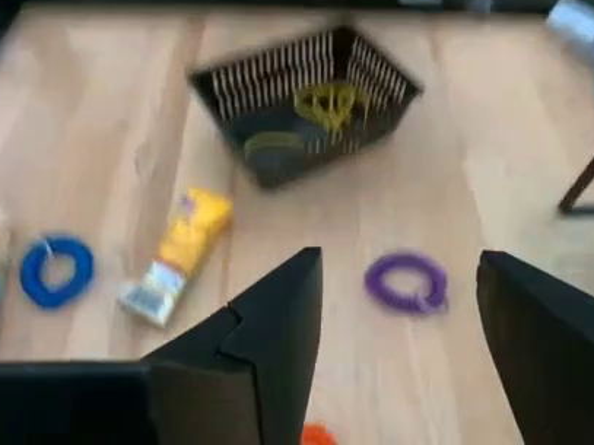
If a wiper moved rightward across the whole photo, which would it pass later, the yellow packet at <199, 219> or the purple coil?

The purple coil.

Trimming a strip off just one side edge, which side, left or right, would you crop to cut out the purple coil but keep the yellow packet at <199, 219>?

Right.

